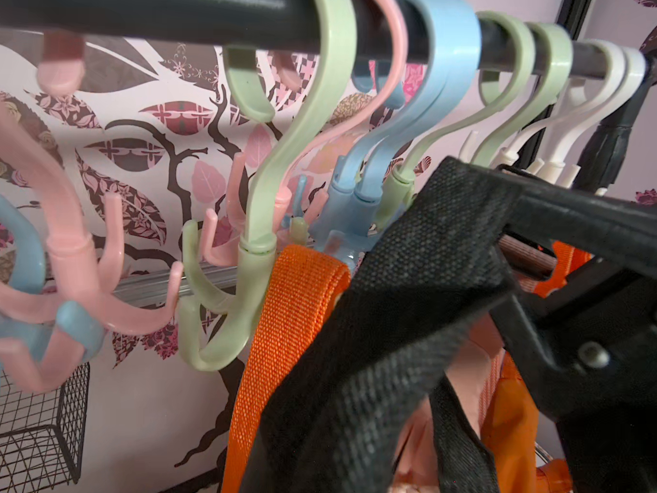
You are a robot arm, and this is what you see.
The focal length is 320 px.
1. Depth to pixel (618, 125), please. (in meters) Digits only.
0.343
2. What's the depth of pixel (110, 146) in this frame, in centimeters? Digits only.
33.8
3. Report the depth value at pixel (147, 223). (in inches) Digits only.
15.7
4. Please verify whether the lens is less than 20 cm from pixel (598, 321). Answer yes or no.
yes
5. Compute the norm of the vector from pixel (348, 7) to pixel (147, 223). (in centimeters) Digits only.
40.7
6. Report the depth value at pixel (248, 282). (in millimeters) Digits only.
127
